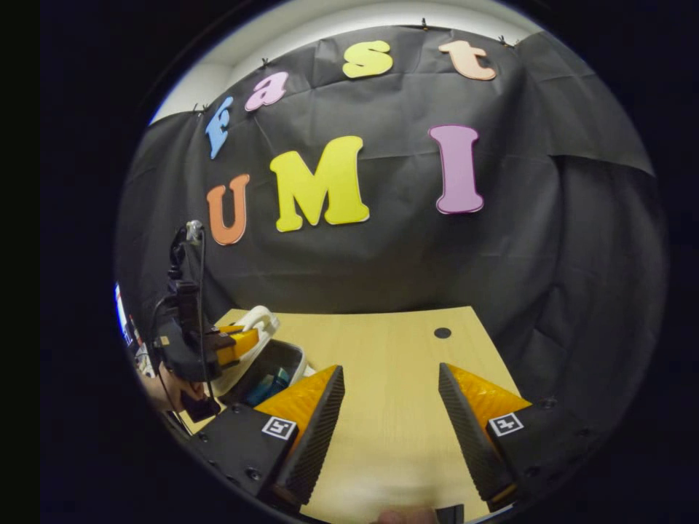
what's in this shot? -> A fisheye view of a light wood table with gripper jaws in front, a second gripper device and a bin on the left, and colorful letters on a black cloth backdrop.
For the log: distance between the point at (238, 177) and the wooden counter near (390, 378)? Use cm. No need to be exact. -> 98 centimeters.
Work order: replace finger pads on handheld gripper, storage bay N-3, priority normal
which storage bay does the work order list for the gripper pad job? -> The work order lists storage bay N-3.
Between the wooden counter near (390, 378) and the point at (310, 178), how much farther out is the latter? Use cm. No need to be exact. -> 25 centimeters.
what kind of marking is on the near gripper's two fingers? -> black-and-white square fiducial tags
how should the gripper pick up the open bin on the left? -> grip the rim, keep it level
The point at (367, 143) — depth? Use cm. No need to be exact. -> 65 centimeters.
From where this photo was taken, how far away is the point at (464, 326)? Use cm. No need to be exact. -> 64 centimeters.
